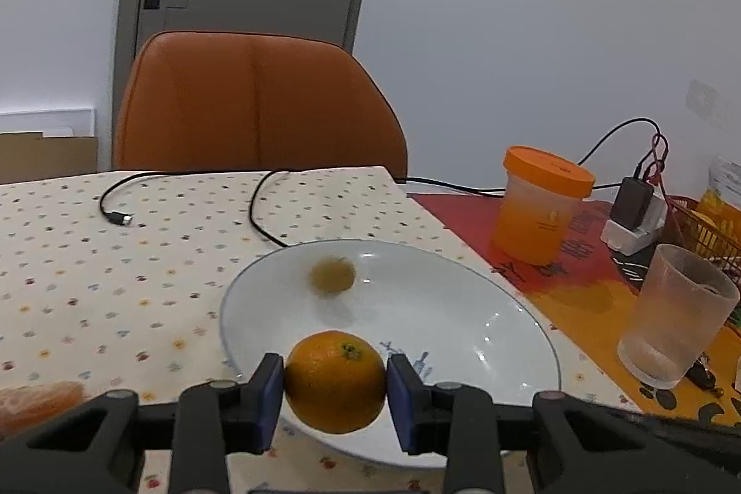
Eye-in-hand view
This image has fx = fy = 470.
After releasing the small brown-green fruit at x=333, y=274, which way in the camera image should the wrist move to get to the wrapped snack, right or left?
left

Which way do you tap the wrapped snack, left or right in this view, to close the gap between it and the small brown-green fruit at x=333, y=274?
right

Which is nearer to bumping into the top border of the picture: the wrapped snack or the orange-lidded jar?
the orange-lidded jar

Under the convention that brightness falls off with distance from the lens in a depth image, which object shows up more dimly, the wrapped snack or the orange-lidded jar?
the orange-lidded jar

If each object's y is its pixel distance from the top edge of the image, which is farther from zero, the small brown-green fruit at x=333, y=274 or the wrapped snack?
the wrapped snack

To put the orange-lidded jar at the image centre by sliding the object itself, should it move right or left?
left

